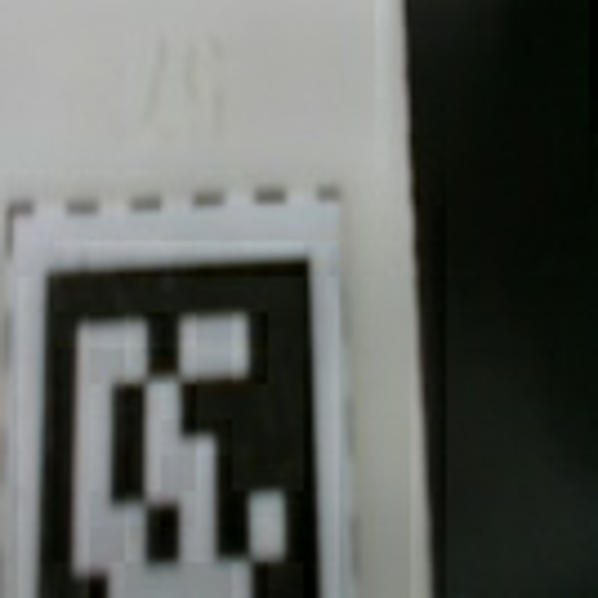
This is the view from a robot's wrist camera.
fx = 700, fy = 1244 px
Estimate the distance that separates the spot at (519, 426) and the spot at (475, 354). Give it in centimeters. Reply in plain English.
Measured in 3D, the distance from the spot at (519, 426) to the spot at (475, 354) is 1.6 centimeters.

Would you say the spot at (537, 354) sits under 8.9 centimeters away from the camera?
no

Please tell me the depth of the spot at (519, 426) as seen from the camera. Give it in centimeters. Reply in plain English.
The spot at (519, 426) appears at a camera distance of 18.3 centimeters.

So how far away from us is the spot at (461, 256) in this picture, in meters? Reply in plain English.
Looking through the camera, the spot at (461, 256) is about 0.180 meters away.

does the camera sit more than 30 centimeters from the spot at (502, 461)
no

